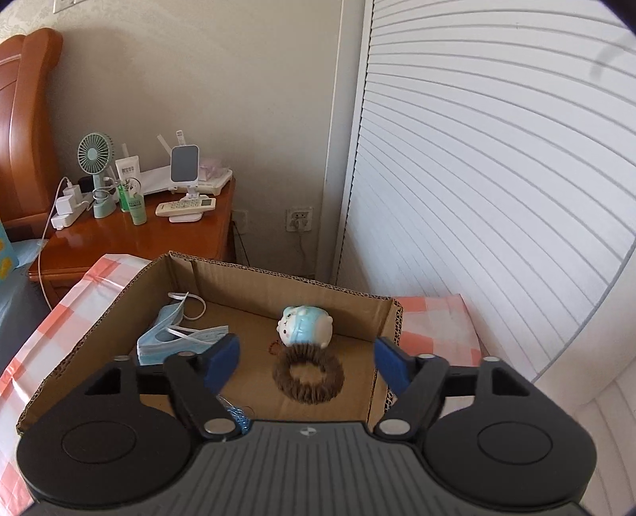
Q: width of the small blue-and-white plush toy @ <305, 326>?
A: About 3.4 cm.
Q: distance from the cardboard box @ <278, 280> to the small blue-and-white plush toy @ <305, 326>?
A: Around 5.4 cm.
Q: What size is the small blue-and-white plush toy @ <305, 326> along its longest edge?
A: My estimate is 4.9 cm.
